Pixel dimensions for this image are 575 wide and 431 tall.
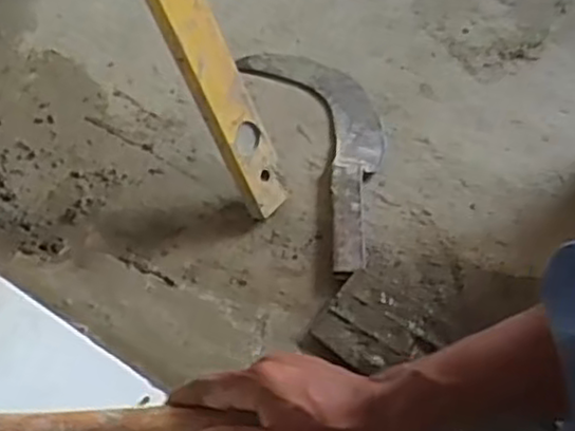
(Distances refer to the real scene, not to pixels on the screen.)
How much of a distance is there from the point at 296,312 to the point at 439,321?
13.3cm

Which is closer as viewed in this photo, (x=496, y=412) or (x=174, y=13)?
(x=496, y=412)

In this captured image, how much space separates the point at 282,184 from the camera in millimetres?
786

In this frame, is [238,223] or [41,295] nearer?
[41,295]

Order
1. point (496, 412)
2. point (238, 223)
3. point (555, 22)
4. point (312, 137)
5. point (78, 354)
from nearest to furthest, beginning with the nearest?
1. point (496, 412)
2. point (78, 354)
3. point (238, 223)
4. point (312, 137)
5. point (555, 22)

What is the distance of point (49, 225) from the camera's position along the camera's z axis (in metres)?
0.77

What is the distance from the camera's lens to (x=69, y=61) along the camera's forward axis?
0.93m

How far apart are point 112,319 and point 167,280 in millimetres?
80

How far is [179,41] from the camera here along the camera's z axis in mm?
684

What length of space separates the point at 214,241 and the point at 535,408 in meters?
0.38

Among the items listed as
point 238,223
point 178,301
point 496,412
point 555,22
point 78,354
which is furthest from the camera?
point 555,22

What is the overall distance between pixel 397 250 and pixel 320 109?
0.21 metres

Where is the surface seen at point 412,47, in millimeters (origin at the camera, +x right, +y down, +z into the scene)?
(159, -215, 952)

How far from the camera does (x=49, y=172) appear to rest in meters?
0.81

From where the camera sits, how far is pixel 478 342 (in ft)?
1.58

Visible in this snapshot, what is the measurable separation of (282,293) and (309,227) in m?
0.09

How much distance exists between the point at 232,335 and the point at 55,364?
0.15m

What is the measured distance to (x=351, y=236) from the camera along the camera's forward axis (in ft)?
2.48

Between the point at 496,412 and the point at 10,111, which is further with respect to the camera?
the point at 10,111

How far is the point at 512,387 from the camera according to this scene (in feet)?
1.56

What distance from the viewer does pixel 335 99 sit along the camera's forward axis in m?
0.87

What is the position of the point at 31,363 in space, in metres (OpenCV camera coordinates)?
(-0.219, 0.127, 0.637)

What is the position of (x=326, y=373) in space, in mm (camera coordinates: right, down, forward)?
(26, 108, 512)
